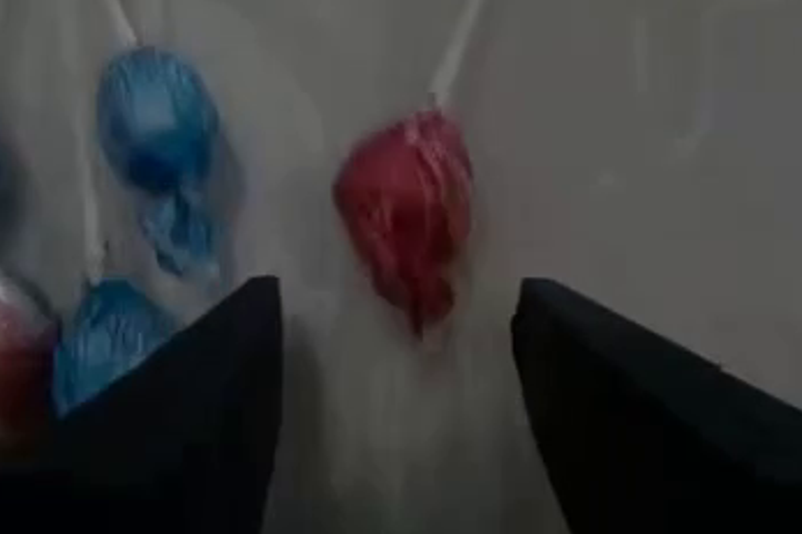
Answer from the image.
Up or down in the image to point at the small red-wrapped lollipop at 405,213?
up
Determine the lateral and vertical displacement of the end effector required to align it with the blue-wrapped lollipops at 158,130 in the gripper's frame. Report lengths in cm. Number only. Use signs: + is right and down.
(-3.8, -2.2)
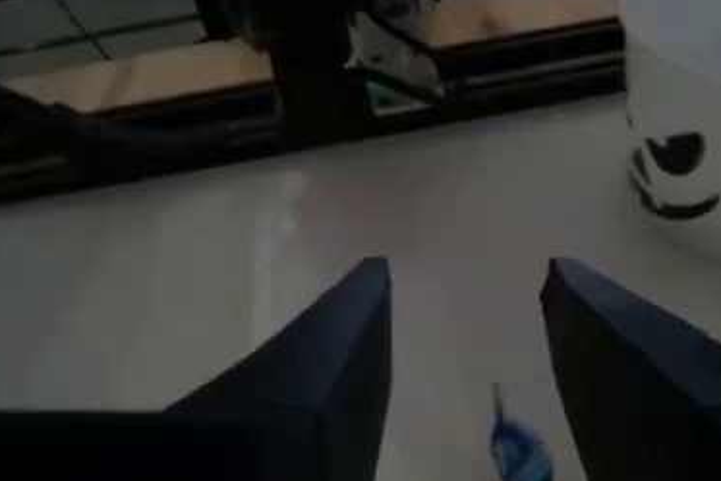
Up or down in the image to point at the blue twisted candy?
down
